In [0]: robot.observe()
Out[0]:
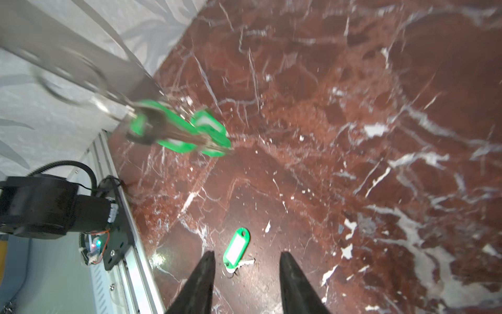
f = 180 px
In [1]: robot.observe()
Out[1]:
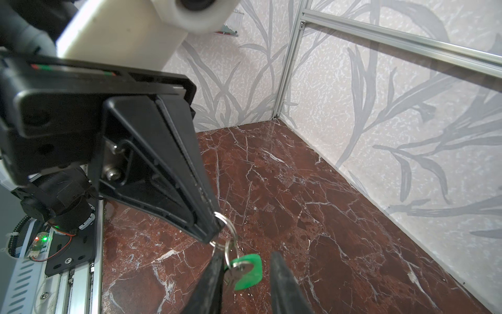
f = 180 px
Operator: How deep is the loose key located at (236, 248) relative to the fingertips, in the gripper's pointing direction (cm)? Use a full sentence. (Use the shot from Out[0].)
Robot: The forward distance from the fingertips along the approach axis to the loose key located at (236, 248) is 8.9 cm.
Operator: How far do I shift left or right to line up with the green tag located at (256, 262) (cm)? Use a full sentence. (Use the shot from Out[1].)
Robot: To line the gripper up with the green tag located at (256, 262), it needs to move 0.7 cm right.
